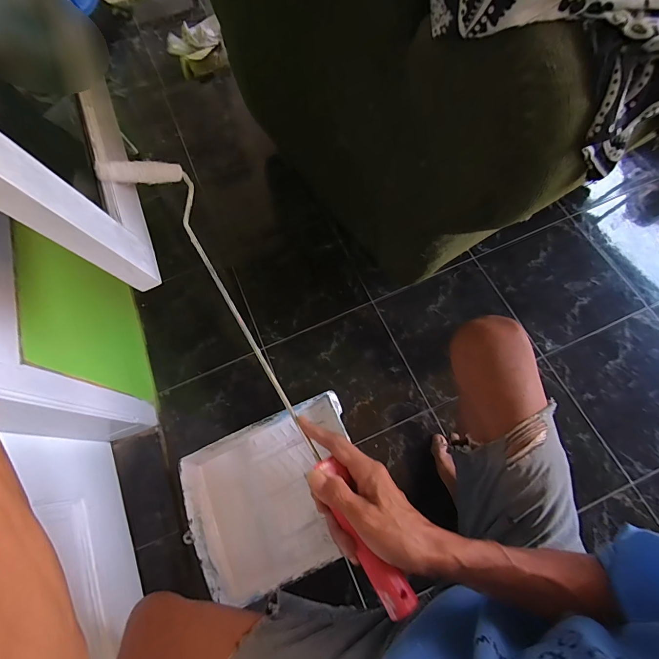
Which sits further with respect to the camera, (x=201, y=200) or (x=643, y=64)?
(x=201, y=200)

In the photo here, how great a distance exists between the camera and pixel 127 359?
0.800 metres

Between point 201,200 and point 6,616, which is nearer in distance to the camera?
point 6,616

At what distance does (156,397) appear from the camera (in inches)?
33.45

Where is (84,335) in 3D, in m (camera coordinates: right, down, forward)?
(-0.483, 0.011, 0.695)

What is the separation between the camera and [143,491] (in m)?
0.772

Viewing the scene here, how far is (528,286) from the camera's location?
35.37 inches

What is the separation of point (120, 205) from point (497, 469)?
583 mm

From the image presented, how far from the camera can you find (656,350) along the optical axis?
0.821 metres

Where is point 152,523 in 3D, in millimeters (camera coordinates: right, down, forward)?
(-378, 414, 753)

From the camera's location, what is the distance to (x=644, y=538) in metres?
0.299

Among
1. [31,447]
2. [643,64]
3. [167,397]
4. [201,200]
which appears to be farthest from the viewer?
[201,200]

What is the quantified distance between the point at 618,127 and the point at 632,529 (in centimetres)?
38.4

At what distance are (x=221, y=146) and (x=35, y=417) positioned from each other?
1115 millimetres

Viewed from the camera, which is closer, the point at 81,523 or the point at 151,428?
the point at 81,523

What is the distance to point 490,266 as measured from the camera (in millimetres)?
928

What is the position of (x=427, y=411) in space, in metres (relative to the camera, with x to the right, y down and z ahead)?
(0.222, 0.185, 0.799)

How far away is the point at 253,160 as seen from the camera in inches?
52.19

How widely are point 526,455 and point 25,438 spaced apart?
2.564 feet

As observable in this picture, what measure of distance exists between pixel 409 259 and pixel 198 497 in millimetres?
655

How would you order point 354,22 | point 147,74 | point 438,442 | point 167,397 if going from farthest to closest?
point 147,74
point 167,397
point 438,442
point 354,22

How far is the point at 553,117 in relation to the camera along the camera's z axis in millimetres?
345

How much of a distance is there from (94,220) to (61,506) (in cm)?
53.0
